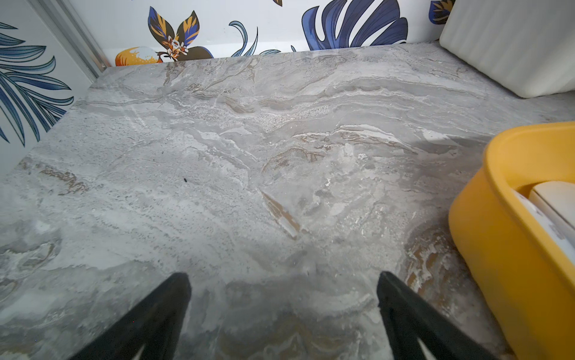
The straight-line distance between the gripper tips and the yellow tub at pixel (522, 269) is 11.9 cm.
